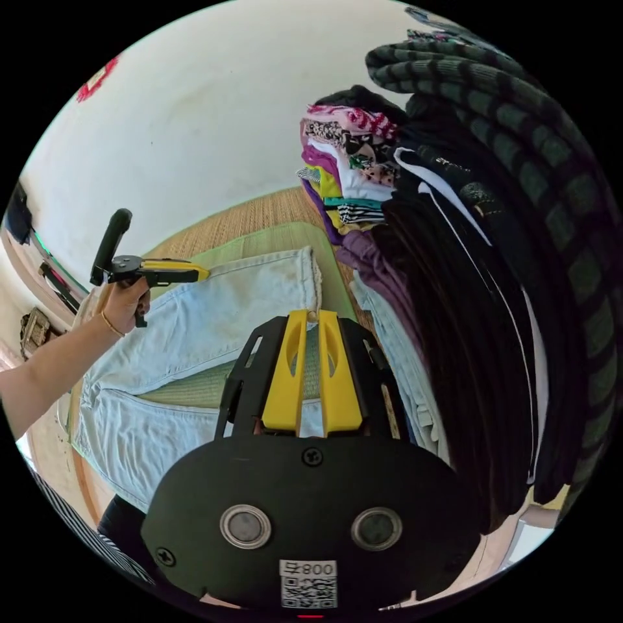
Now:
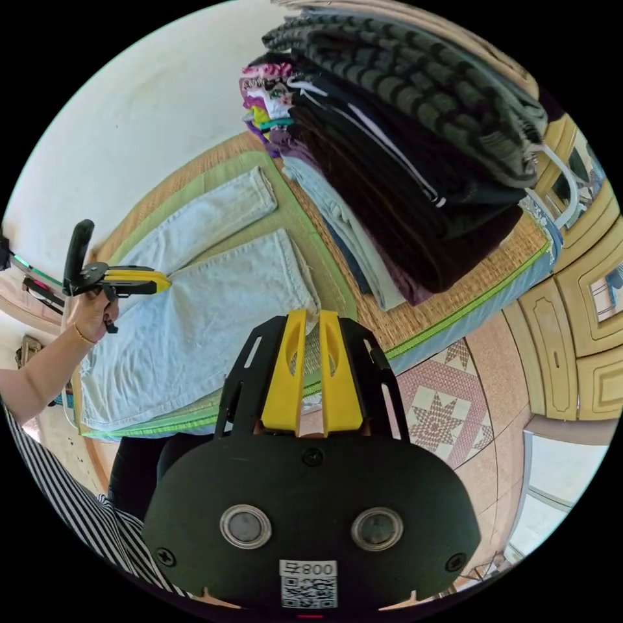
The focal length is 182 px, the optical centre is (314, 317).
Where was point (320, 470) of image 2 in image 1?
on the gripper
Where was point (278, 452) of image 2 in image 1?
on the gripper
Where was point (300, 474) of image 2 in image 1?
on the gripper
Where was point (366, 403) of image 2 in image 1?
on the gripper
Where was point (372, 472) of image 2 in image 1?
on the gripper
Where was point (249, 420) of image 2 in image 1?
on the gripper
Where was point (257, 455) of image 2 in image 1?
on the gripper
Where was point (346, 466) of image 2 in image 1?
on the gripper
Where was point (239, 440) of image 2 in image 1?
on the gripper
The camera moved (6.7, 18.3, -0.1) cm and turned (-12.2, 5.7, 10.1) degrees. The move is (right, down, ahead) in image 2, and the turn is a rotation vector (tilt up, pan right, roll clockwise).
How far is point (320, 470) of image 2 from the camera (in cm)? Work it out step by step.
In image 1: it moves with the camera, so can't triangulate
Estimated depth ≈ 4.1 cm
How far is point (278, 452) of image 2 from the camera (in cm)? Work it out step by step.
In image 1: it moves with the camera, so can't triangulate
Estimated depth ≈ 4.5 cm
